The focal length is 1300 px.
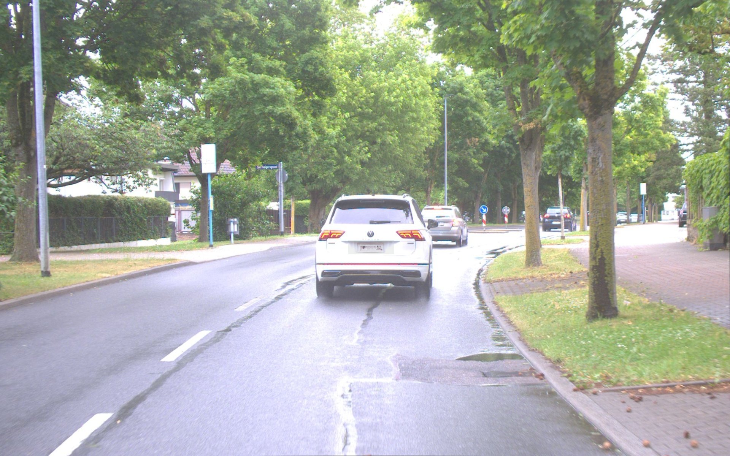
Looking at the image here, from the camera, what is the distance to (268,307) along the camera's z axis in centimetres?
1920

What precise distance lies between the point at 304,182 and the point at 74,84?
40.4 metres

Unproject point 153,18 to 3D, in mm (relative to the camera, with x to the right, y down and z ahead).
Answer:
(-4775, -4649, 29757)

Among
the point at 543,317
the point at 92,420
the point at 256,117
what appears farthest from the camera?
the point at 256,117

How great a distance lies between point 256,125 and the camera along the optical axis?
47104mm

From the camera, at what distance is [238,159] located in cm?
4832

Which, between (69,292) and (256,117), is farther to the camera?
(256,117)

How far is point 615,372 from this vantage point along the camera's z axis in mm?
11412

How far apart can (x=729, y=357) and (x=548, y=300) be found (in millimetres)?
7989

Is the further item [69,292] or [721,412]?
[69,292]

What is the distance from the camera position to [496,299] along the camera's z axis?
69.3ft

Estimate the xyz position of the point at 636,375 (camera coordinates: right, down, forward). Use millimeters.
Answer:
(2333, 1283, 11082)

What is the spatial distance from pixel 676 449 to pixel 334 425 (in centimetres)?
240

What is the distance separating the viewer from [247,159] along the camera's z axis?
48330 mm

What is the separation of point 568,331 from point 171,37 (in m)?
16.1

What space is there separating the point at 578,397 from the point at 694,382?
0.93m

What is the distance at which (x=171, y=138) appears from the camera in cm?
4547

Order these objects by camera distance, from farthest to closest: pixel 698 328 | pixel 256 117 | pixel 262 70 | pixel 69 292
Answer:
pixel 262 70
pixel 256 117
pixel 69 292
pixel 698 328

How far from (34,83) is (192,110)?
20.2 metres

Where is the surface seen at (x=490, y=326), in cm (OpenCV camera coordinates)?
(164, 130, 1663)

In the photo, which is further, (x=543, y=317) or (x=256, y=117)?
(x=256, y=117)

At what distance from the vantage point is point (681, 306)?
16.4 metres

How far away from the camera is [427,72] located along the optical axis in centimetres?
7749
